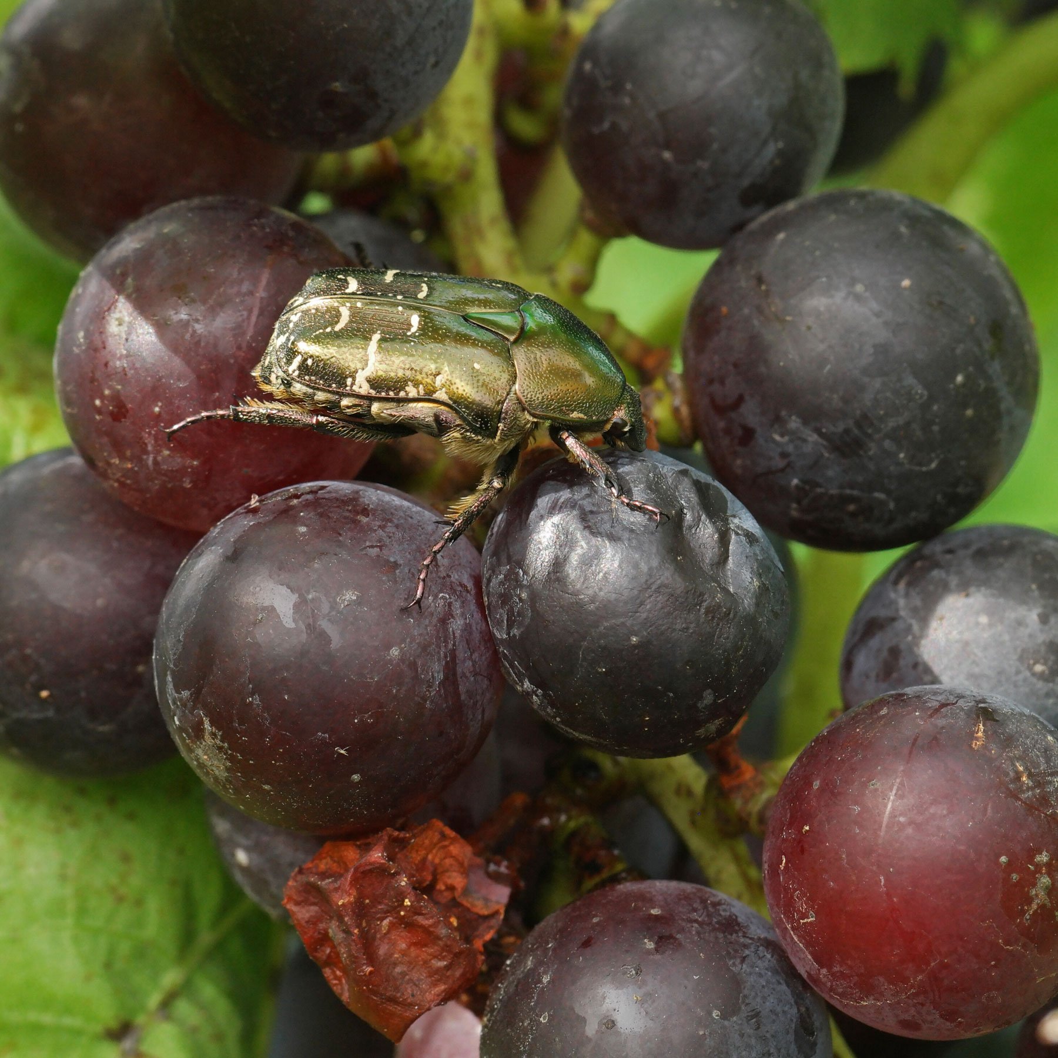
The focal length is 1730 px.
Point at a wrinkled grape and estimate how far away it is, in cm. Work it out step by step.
Location: (635, 605)
Edges: (504, 508), (753, 694)
Size in the image = sqrt((753 - 504)^2 + (694 - 508)^2) = 311 px
True size: about 1.5 cm
Depth = focal length * true size / size in the image = 1730 * 1.5 / 311 = 8.3 cm
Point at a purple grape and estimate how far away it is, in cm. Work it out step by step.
Location: (861, 370)
Edges: (814, 199), (906, 542)
Size in the image = sqrt((906 - 814)^2 + (542 - 199)^2) = 355 px
True size: about 1.9 cm
Depth = focal length * true size / size in the image = 1730 * 1.9 / 355 = 9.3 cm
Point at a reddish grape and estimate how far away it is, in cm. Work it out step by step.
Location: (326, 659)
Edges: (285, 491), (367, 830)
Size in the image = sqrt((367 - 285)^2 + (830 - 491)^2) = 349 px
True size: about 1.7 cm
Depth = focal length * true size / size in the image = 1730 * 1.7 / 349 = 8.4 cm
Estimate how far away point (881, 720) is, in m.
0.08
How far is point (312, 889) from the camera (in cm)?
8.7
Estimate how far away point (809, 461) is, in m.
0.09
